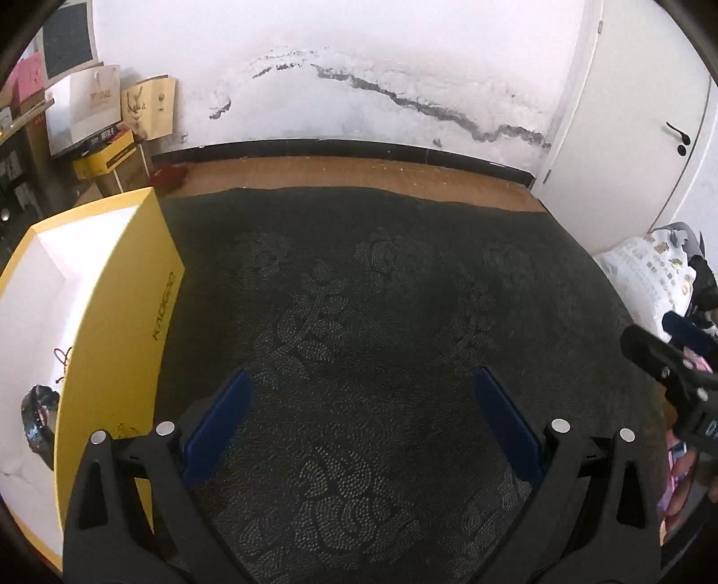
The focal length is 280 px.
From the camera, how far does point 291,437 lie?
181 millimetres

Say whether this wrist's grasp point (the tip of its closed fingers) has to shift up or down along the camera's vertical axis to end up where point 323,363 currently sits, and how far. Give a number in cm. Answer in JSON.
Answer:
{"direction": "down", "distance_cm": 2.5}

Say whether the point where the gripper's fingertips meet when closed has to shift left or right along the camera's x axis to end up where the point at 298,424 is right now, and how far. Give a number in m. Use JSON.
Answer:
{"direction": "left", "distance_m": 0.047}

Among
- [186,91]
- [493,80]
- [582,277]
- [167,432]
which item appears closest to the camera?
[167,432]

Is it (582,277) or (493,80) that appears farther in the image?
(493,80)

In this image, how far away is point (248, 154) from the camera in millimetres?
1336

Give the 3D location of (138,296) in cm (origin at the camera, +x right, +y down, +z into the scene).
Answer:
(-17.5, 0.4, 16.5)

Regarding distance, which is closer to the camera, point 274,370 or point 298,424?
point 298,424

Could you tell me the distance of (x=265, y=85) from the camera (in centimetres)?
104.6

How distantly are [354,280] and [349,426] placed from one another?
146mm

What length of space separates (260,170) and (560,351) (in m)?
1.444

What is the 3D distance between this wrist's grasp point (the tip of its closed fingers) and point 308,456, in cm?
10.3

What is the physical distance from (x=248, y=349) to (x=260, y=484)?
11.5 cm

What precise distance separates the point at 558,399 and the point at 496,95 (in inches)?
64.72

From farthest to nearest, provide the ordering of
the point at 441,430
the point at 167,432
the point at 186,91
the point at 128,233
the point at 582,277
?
the point at 186,91
the point at 582,277
the point at 441,430
the point at 128,233
the point at 167,432

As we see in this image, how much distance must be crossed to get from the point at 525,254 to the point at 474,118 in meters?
1.381

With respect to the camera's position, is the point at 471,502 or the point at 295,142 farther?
the point at 295,142

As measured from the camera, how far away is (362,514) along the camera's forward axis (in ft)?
0.488

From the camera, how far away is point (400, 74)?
107.8 centimetres

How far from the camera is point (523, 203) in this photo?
142.9 centimetres

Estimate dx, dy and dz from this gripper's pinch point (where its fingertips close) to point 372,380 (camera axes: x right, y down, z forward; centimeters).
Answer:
(1.1, 3.9, 8.8)

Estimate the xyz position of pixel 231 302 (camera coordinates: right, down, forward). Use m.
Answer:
(-0.125, 0.011, 0.247)

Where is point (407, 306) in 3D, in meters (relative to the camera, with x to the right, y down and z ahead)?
(0.047, 0.015, 0.270)

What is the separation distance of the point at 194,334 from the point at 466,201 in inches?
54.70

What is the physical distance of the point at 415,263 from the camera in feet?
1.013

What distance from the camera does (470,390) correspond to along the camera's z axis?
8.66 inches

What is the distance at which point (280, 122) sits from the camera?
4.039 feet
